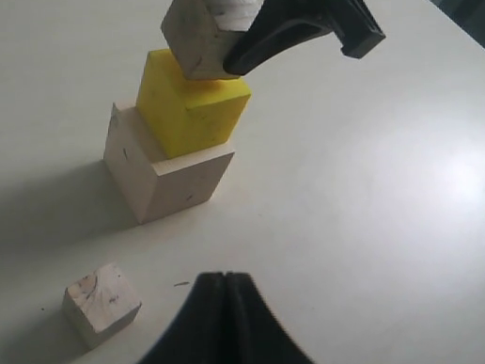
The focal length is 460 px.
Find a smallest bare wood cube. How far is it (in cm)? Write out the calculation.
Position in the image: (101, 303)
Endpoints: (72, 323), (130, 284)
Apparent size = sqrt((130 - 72)**2 + (323 - 284)**2) = 70 px
Physical size ~ 5.0 cm
Distance = focal length * physical size / apparent size = 460 * 5.0 / 70 = 32.9 cm
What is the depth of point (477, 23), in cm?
223.0
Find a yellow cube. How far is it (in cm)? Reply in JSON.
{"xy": [191, 116], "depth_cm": 33.3}
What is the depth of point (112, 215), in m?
0.41
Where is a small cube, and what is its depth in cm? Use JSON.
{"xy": [211, 12], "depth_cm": 28.5}
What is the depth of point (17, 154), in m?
0.42
